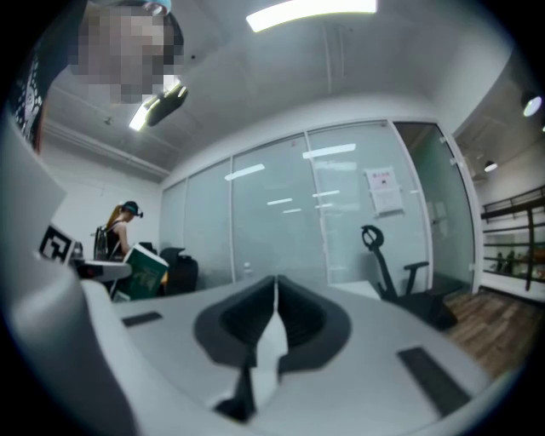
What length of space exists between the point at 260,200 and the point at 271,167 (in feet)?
1.412

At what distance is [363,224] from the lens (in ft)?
3.459

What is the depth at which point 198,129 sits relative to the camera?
2.251 meters

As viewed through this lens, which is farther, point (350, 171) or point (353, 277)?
point (350, 171)

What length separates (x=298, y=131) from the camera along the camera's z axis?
141.1 cm

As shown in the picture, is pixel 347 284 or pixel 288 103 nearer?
pixel 347 284

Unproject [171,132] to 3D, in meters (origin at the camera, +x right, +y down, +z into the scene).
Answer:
(-2.351, -1.864, 2.091)

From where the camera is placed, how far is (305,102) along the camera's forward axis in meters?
1.464

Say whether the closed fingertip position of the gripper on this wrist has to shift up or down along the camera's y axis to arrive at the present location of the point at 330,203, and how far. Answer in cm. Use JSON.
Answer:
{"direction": "up", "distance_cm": 17.0}

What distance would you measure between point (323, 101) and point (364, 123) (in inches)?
26.09

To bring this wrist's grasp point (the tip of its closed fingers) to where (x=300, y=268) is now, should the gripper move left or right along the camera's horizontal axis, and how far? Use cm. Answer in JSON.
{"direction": "right", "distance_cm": 24.6}

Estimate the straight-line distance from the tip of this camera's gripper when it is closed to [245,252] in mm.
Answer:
1426

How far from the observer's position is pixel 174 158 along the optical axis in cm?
251.9

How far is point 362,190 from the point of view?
1097 millimetres

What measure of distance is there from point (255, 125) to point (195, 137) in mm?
1598

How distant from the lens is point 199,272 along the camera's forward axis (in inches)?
65.11

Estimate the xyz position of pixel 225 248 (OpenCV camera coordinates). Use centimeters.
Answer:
(-65.2, 42.7, 154.6)

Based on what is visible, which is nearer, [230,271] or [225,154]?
[230,271]

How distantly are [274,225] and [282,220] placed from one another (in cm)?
9.6

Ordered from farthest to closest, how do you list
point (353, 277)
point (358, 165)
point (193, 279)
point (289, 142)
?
point (289, 142)
point (358, 165)
point (353, 277)
point (193, 279)

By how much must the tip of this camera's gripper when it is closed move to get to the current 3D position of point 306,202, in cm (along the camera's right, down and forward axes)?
(32.3, -18.4, 116.8)

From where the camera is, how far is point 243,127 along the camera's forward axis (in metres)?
1.792

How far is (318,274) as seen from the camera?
3.682 feet

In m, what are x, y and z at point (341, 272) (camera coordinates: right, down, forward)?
(0.614, 0.541, 1.054)

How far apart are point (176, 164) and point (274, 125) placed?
240.8cm

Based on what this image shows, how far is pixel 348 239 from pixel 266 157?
4.404 feet

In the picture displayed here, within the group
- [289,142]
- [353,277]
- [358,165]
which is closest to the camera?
[353,277]
